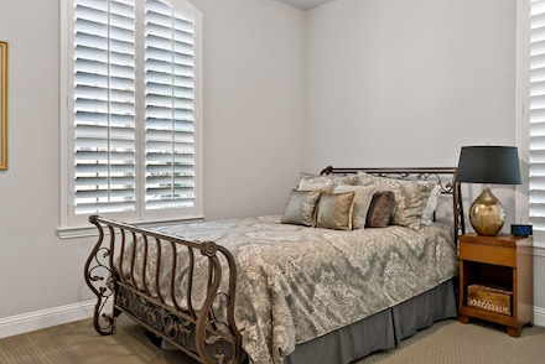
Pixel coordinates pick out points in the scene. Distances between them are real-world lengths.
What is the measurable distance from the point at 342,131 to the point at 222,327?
9.59 ft

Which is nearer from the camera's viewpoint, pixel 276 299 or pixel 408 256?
pixel 276 299

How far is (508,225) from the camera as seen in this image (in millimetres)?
3274

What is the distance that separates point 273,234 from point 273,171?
188cm

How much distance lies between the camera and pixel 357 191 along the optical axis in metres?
3.27

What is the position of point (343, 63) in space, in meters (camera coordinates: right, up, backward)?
(0.77, 1.27, -4.53)

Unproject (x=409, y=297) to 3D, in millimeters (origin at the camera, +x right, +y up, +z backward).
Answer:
(935, -788, -2874)

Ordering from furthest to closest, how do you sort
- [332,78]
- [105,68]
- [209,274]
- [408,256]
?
[332,78] → [105,68] → [408,256] → [209,274]

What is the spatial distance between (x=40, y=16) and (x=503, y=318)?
156 inches

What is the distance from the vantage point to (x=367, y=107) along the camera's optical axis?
4.29 m

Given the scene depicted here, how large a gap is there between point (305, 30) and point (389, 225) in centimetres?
279

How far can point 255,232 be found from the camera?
3.00 meters

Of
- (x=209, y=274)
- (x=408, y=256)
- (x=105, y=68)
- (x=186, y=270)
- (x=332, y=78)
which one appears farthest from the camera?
(x=332, y=78)

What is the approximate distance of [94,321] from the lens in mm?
3131

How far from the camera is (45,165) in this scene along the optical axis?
10.6 feet

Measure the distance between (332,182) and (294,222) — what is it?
1.82 feet

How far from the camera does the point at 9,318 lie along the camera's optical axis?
123 inches

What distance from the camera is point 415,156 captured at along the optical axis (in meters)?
3.88

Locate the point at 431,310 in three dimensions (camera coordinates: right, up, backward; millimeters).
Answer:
(1184, -951, -3124)

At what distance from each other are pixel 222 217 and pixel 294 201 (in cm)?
104

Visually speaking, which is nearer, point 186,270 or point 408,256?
point 186,270

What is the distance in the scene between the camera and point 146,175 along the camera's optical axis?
12.1ft

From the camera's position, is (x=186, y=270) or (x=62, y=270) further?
(x=62, y=270)
